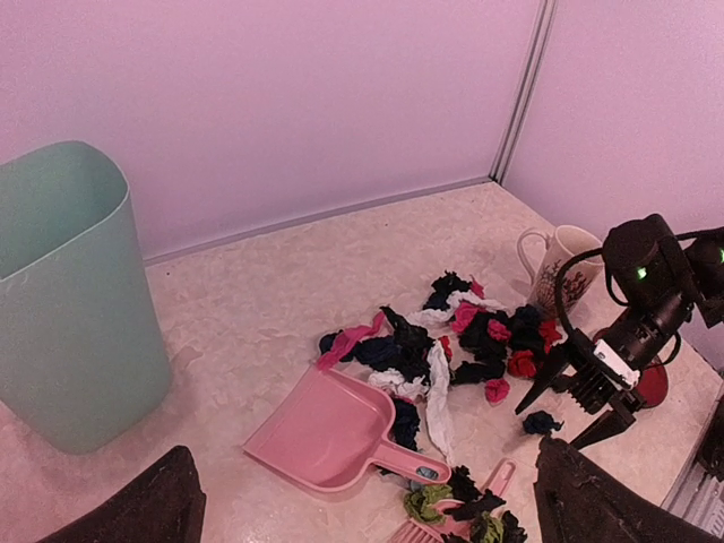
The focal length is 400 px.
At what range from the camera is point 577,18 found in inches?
25.72

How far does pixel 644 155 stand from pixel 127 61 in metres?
0.900

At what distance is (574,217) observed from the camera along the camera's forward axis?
33.29 inches

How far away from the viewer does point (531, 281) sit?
66.5 centimetres

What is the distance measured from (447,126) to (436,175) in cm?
12.5

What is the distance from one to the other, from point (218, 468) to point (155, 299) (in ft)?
0.891

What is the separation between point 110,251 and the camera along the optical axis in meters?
0.251

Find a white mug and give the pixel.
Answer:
(554, 266)

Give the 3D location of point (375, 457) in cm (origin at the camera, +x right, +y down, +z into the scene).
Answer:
(1.2, 18.8, 37.7)

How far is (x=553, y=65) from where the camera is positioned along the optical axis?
0.754m

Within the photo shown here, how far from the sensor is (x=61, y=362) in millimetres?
251

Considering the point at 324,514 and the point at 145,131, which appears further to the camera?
the point at 145,131

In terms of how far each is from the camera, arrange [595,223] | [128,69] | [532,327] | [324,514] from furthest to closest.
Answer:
[595,223] → [532,327] → [128,69] → [324,514]

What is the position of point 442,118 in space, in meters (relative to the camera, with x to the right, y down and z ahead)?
(0.163, -0.315, 0.769)

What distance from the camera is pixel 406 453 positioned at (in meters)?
0.376

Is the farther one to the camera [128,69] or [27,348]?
[128,69]

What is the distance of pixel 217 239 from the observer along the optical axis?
2.136ft

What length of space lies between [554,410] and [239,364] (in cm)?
41.3
